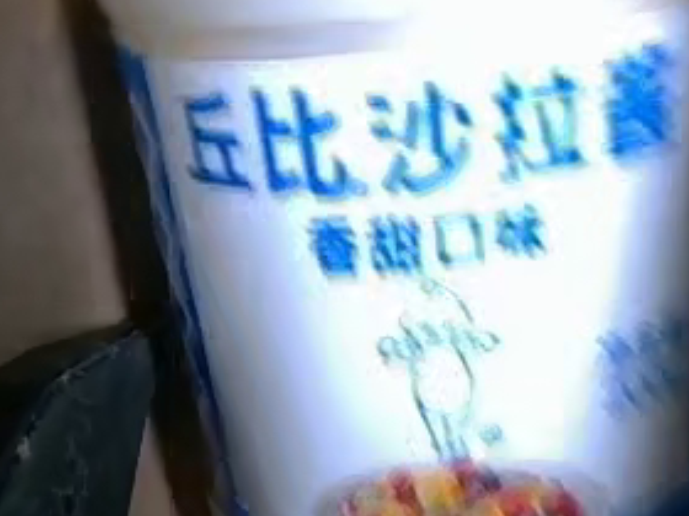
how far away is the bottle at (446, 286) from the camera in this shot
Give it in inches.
~3.2 in.
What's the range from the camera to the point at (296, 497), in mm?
~96 mm.
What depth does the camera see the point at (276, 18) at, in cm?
~7.5 cm.
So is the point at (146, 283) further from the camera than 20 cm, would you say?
No.
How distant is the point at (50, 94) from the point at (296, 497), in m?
~0.046 m.
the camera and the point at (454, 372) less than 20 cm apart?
Yes.
